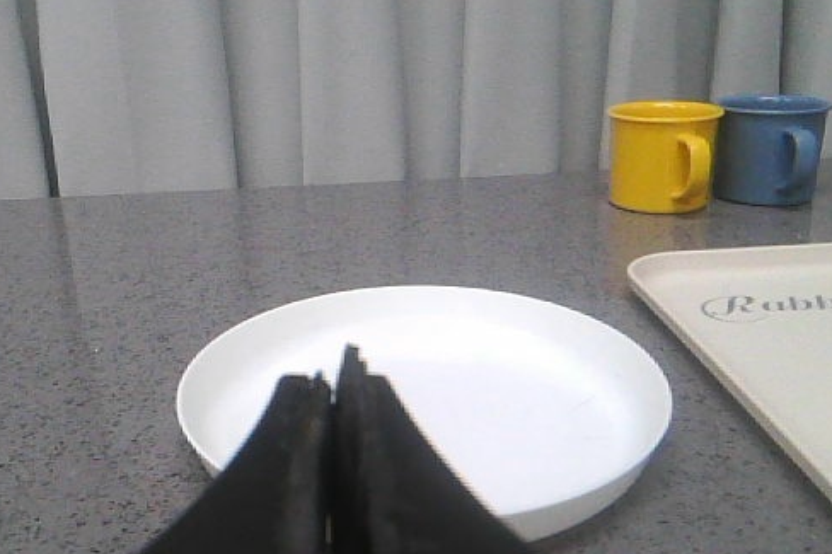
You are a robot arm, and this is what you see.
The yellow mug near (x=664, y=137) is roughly 6.8 cm across.
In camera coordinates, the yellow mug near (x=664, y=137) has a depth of 56.5 cm.
